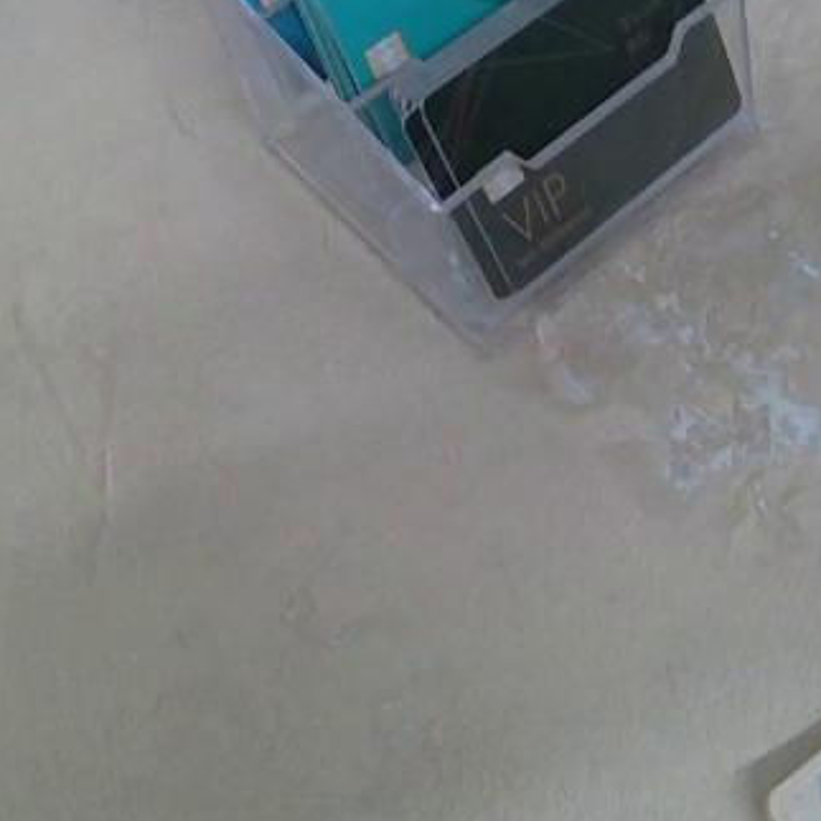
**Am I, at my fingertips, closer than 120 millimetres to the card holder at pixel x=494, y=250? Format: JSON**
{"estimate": false}

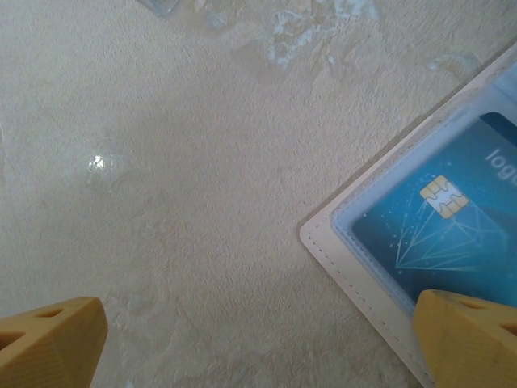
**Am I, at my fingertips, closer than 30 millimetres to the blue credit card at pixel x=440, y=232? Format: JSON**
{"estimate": false}

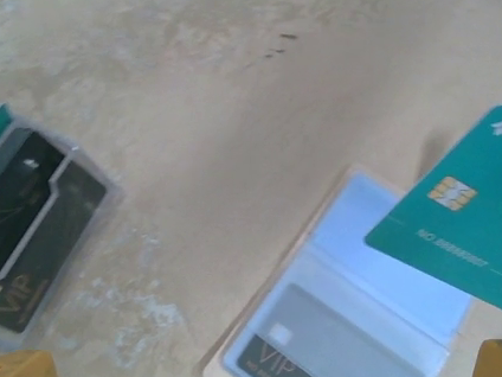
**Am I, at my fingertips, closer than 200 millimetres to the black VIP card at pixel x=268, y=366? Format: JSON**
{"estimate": true}

